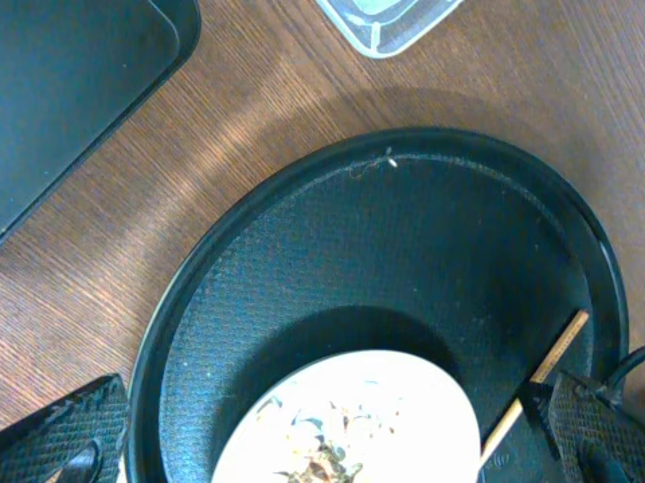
Q: how do i move the hand so it points straight at the shallow black rectangular tray @ 39,71, left/right and up/down
Options: 0.15 m right and 0.05 m down | 0.15 m right and 0.05 m up | 0.15 m left and 0.05 m down | 0.15 m left and 0.05 m up
A: 0.15 m left and 0.05 m up
Q: How far should I advance the hand so its fingertips are level with the shallow black rectangular tray @ 39,71?
Options: 0.71 m | 0.15 m | 1.54 m | 0.33 m
A: 0.15 m
